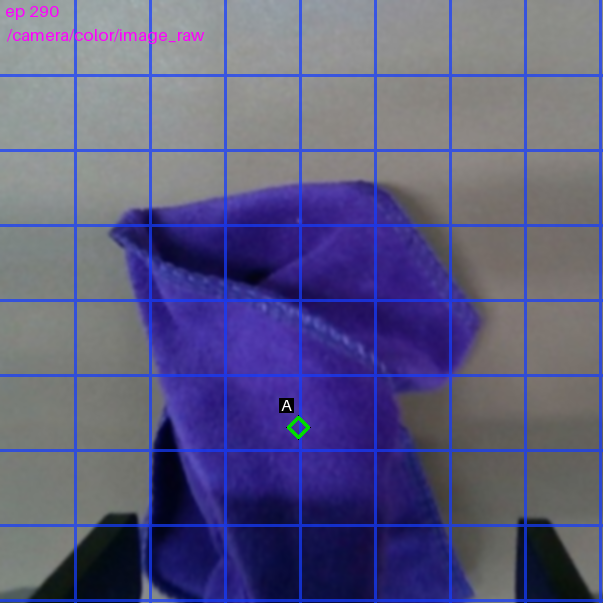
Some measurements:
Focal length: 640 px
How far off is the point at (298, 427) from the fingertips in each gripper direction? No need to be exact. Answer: left 0.01 meters, up 0.03 meters, back 0.00 meters
